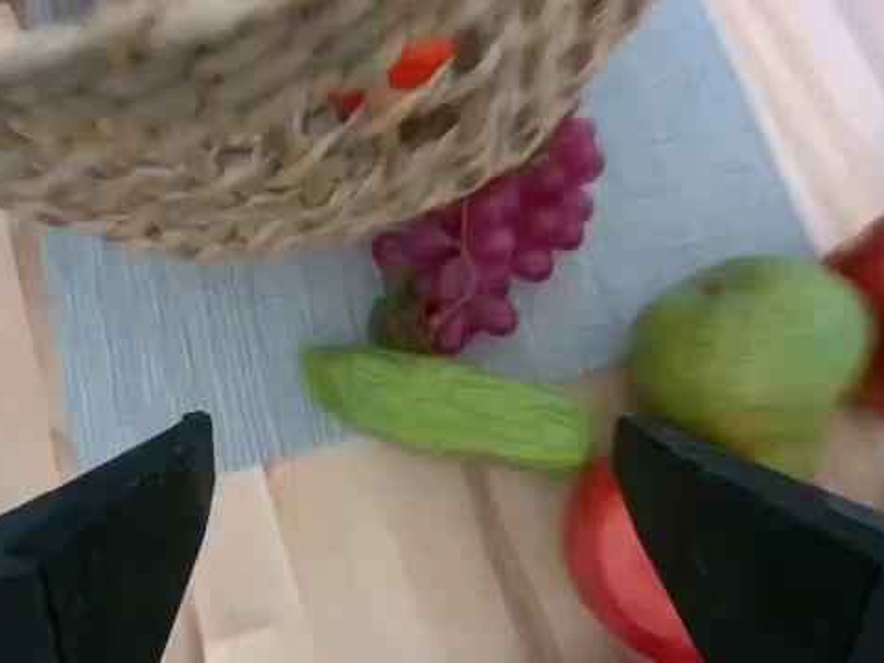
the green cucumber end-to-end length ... 12 cm.
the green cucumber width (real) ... 4 cm.
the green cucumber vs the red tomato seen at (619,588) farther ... The green cucumber.
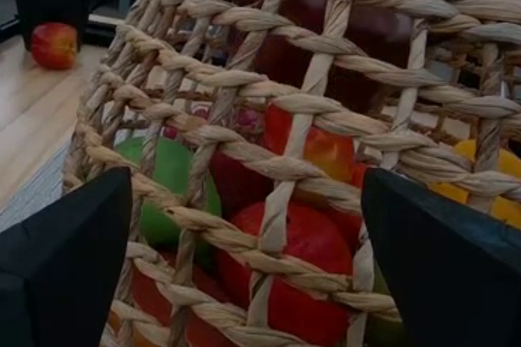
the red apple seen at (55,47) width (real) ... 6 cm.
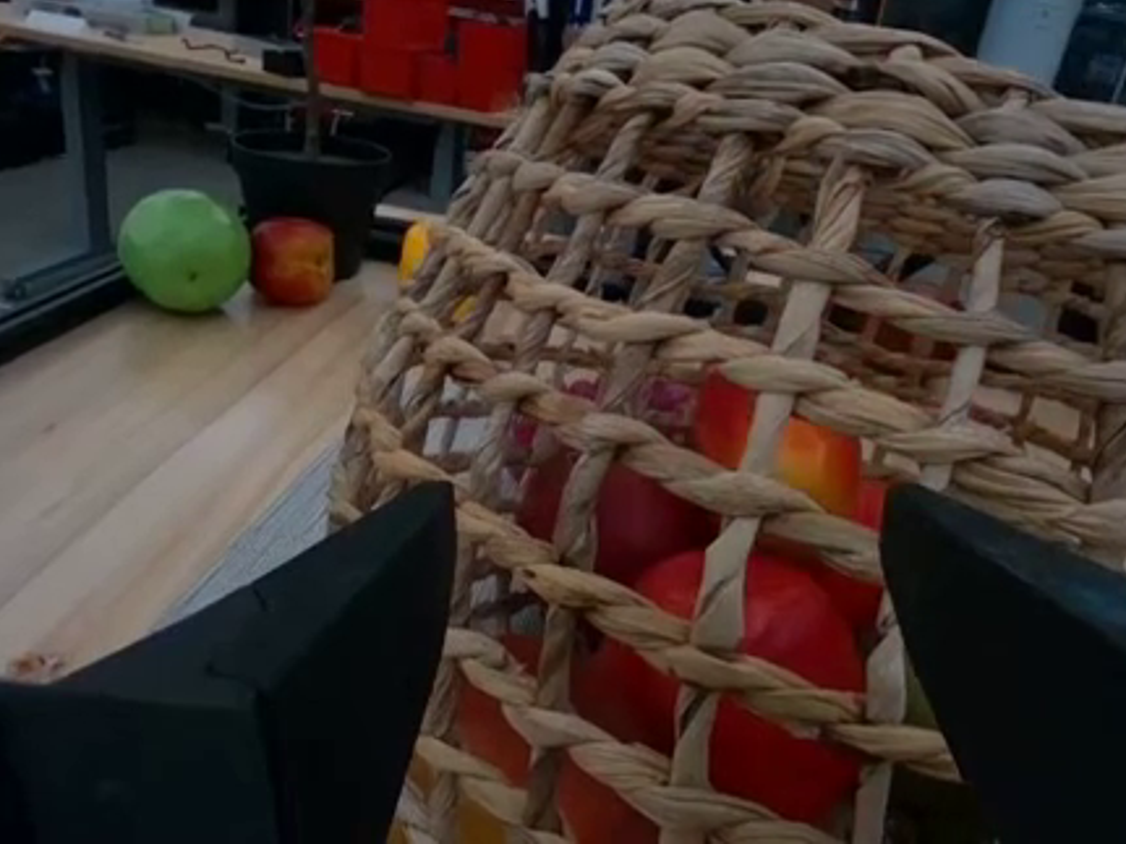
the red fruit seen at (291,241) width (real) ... 6 cm.
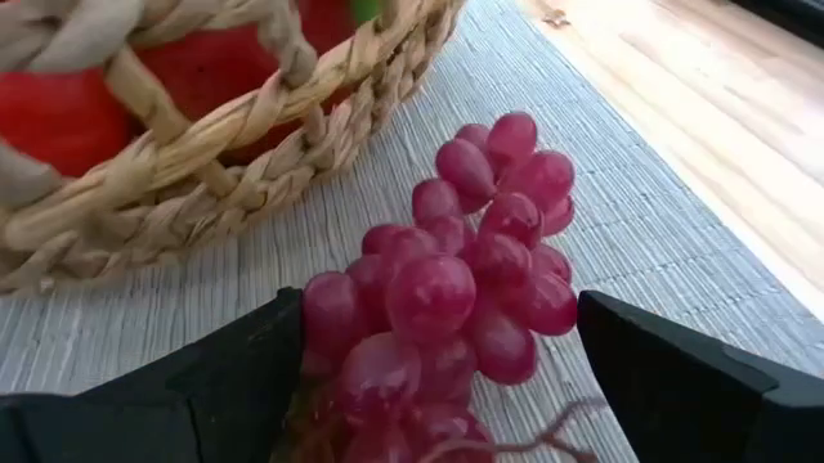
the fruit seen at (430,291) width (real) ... 2 cm.
